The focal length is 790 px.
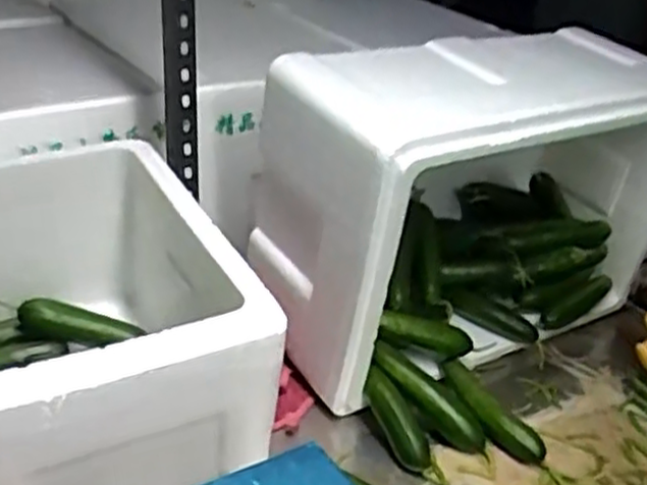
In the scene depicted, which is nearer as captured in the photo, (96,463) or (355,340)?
(96,463)

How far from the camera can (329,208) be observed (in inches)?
26.73

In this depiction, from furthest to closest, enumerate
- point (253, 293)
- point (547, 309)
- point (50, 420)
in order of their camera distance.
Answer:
point (547, 309)
point (253, 293)
point (50, 420)

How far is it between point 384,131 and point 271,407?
269mm

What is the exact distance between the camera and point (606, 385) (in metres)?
0.851

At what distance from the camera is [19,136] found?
76.4cm

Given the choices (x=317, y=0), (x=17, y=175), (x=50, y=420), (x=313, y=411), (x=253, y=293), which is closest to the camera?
(x=50, y=420)

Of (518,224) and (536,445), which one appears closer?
(536,445)

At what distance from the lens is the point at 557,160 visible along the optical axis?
0.904m

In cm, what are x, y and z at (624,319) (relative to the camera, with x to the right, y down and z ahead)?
(36.7, 9.4, 96.4)

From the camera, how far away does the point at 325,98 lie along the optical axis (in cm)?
72.9

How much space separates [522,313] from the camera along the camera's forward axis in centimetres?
87.3

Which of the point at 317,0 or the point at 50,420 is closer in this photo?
the point at 50,420

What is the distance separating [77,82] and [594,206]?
65.9 centimetres

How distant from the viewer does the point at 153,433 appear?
0.545 m

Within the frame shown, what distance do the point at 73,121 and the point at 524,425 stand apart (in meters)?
0.534

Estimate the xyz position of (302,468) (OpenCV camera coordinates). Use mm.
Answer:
(-13, 137, 476)

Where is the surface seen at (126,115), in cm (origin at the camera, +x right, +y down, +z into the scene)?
(-19.8, -12.8, 80.1)

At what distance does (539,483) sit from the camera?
2.324ft

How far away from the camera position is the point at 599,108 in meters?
0.721

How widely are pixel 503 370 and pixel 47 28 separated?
0.686 m

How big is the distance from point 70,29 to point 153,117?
0.260 m

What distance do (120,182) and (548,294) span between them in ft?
1.526
